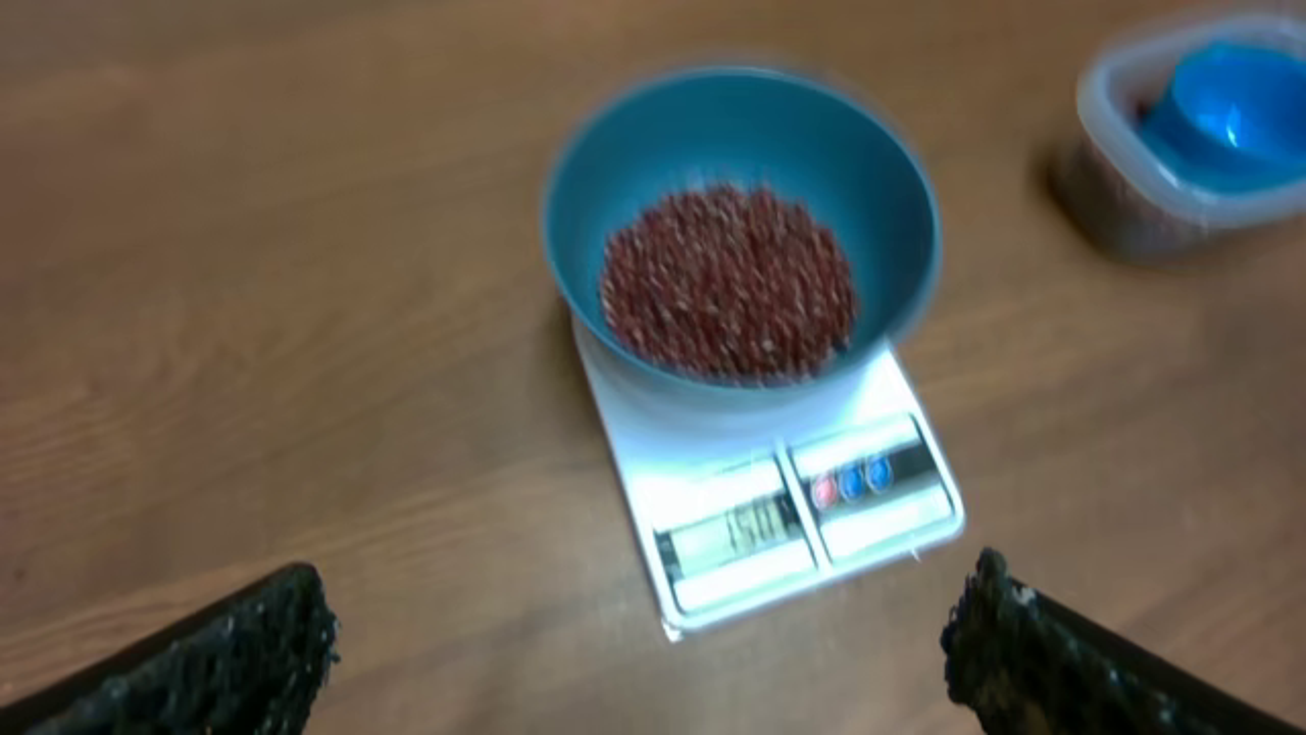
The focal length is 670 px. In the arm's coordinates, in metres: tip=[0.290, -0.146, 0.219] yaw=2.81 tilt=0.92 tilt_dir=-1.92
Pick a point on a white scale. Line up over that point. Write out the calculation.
White scale: pixel (790, 488)
Going straight down, the gripper lands at: (638, 670)
Offset right in the image: about 0.070 m
Offset up in the image: about 0.079 m
Image right, in the arm's axes = (cos(yaw), sin(yaw)) = (cos(2.81), sin(2.81)) = (-0.946, 0.326)
Image up, in the arm's axes = (-sin(yaw), cos(yaw)) = (-0.326, -0.946)
Move = offset right * image right + offset up * image up = 0.070 * (-0.946, 0.326) + 0.079 * (-0.326, -0.946) = (-0.092, -0.052) m
Goal = tip + move = (0.290, -0.146) + (-0.092, -0.052) = (0.198, -0.198) m
Distance to move = sqrt((-0.092)^2 + (-0.052)^2) = 0.106 m
Lined up already (within 0.02 m)? 0.106 >= 0.02, so no
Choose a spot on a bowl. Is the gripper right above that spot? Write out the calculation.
Bowl: pixel (745, 125)
Going straight down, the gripper lands at: (638, 670)
Offset right in the image: about 0.048 m
Offset up in the image: about 0.248 m
Image right, in the arm's axes = (cos(yaw), sin(yaw)) = (cos(2.81), sin(2.81)) = (-0.946, 0.326)
Image up, in the arm's axes = (-sin(yaw), cos(yaw)) = (-0.326, -0.946)
Move = offset right * image right + offset up * image up = 0.048 * (-0.946, 0.326) + 0.248 * (-0.326, -0.946) = (-0.126, -0.219) m
Goal = tip + move = (0.290, -0.146) + (-0.126, -0.219) = (0.164, -0.365) m
Distance to move = sqrt((-0.126)^2 + (-0.219)^2) = 0.253 m
Lined up (within 0.02 m)? 0.253 >= 0.02, so no
